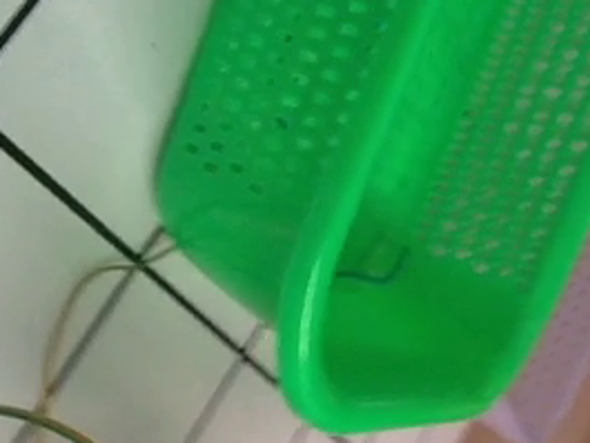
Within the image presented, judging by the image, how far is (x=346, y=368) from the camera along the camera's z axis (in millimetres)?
330

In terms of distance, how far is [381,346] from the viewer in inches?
16.45

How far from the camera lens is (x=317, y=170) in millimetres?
267

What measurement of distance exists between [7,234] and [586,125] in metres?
0.302

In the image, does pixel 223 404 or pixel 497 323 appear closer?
pixel 223 404

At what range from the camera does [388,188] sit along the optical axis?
467 millimetres

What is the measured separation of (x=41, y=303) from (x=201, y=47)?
10.5 centimetres

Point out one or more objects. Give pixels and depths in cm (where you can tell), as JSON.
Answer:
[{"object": "green basket", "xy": [453, 99], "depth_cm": 48.5}, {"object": "green-and-yellow cable", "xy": [32, 417]}]

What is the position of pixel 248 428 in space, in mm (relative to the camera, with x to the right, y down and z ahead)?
(-23, 105, 445)

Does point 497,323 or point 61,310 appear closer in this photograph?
point 61,310

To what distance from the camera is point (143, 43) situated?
30.4cm

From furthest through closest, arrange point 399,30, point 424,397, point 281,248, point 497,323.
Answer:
point 497,323 → point 424,397 → point 281,248 → point 399,30

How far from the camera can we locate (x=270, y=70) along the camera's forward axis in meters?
0.292

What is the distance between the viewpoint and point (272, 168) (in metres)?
0.281

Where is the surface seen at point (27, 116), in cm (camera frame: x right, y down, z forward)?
(-7.8, -3.0, 27.5)

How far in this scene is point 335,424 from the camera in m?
0.291

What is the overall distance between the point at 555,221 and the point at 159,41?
0.801 ft

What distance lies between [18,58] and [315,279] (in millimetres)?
105
